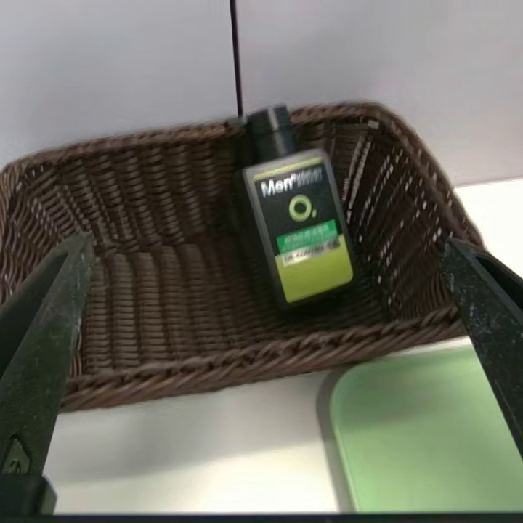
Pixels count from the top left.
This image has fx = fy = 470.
[INFO] the bottle at [293, 209] grasp width: 2.6 inches.
[INFO] distance from the bottle at [293, 209] to the brown basket at [187, 331]: 4.7 inches.
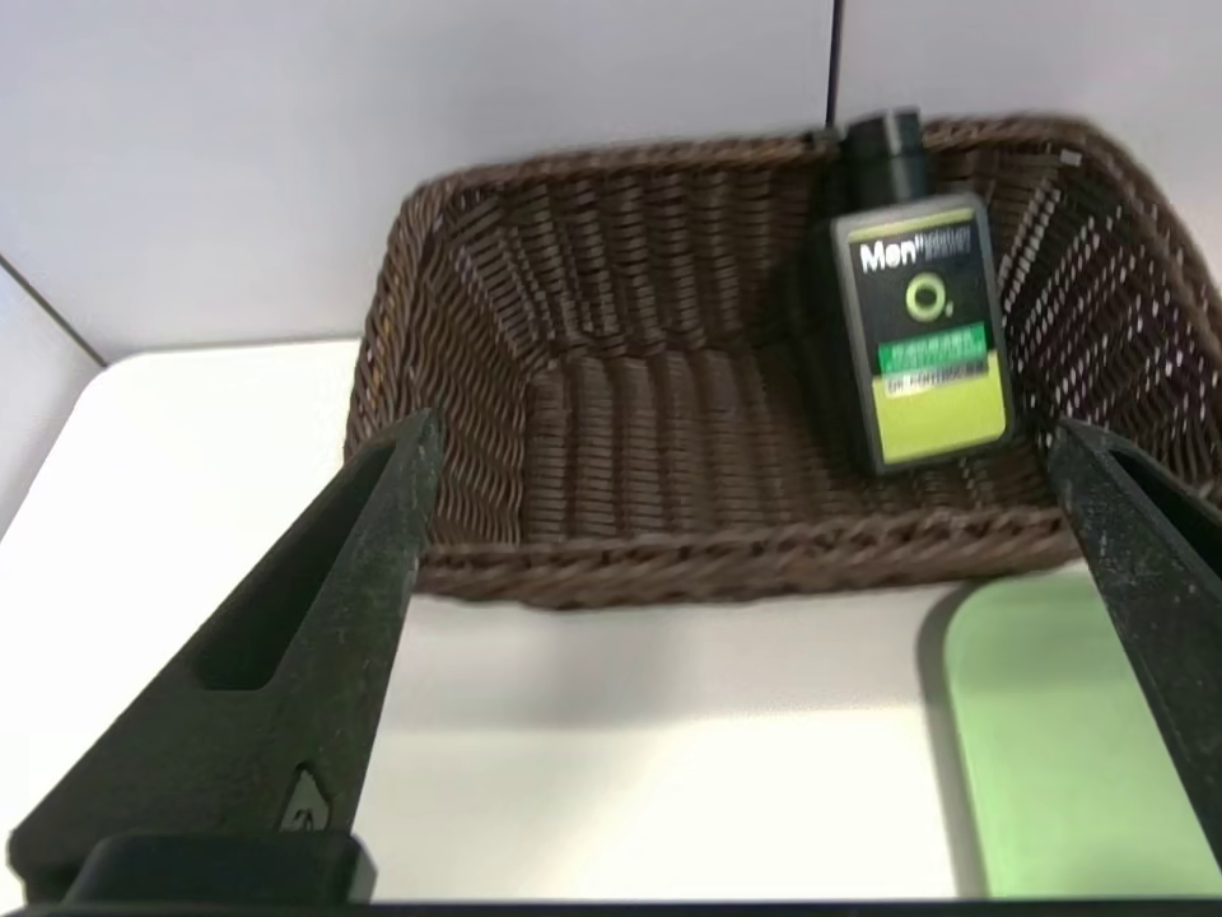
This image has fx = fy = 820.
[INFO] distance from the bottle at [915, 329] to the brown basket at [593, 322]: 6.2 inches.
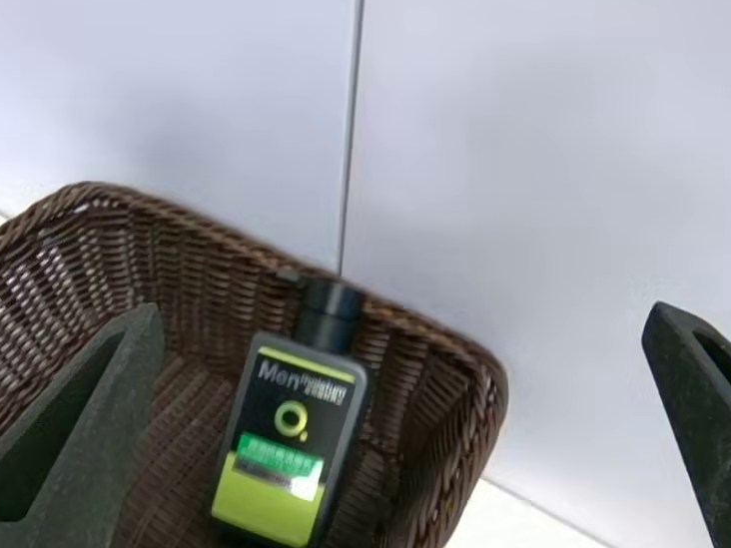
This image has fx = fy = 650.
[INFO] distance from the bottle at [302, 386] to the green label at [262, 451]: 1.5 inches.
